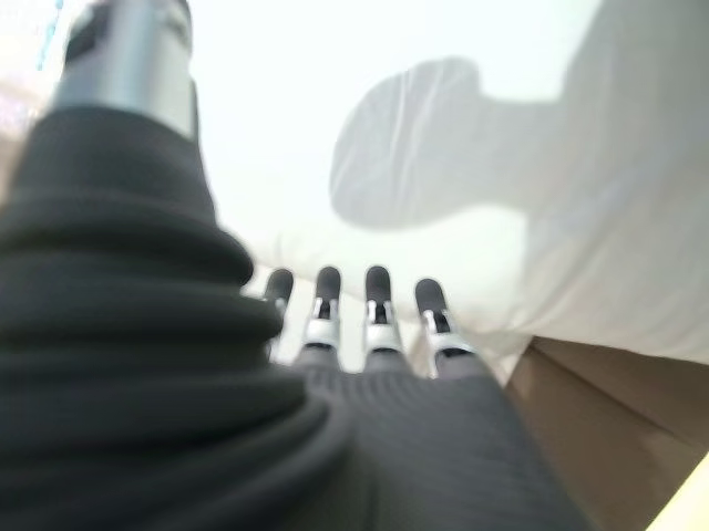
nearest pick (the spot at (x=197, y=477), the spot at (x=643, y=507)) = The spot at (x=197, y=477).
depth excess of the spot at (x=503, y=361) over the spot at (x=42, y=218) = 307 millimeters.
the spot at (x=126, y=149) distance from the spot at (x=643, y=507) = 468 millimeters.
